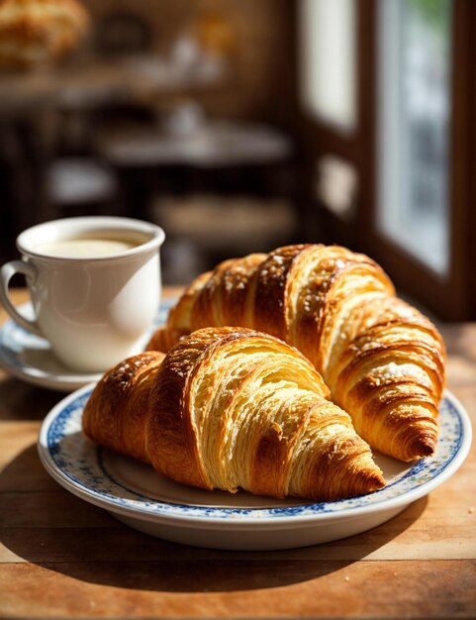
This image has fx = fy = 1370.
Comparing the spot at (124, 268) with the spot at (81, 519), the object at greater depth is the spot at (124, 268).
The straight-line distance between the croissant seen at (232, 417) and the spot at (99, 519) is 10 centimetres.
The white ceramic plate seen at (240, 507) sits 66 centimetres from the camera.
The distance between the lens and the croissant seen at (232, 417) is 66 centimetres.
The camera is separated from the spot at (406, 369) by 71 centimetres.
In this image, the depth of the spot at (99, 519) is roughly 70 centimetres.
The 3D distance between the spot at (406, 369) and the white ceramic plate seen at (240, 507) comes to 12 centimetres.
